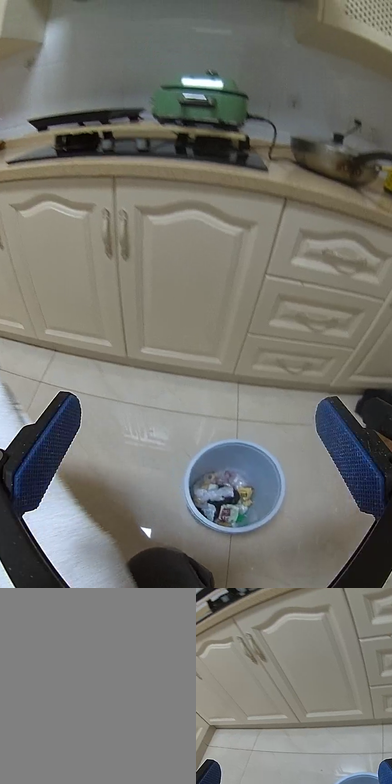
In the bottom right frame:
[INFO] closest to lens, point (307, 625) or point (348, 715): point (307, 625)
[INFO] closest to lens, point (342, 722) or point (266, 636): point (266, 636)
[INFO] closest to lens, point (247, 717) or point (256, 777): point (256, 777)
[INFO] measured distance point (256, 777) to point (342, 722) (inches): 22.9
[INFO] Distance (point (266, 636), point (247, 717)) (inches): 25.3
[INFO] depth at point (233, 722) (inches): 49.5
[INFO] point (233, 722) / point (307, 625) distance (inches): 35.8
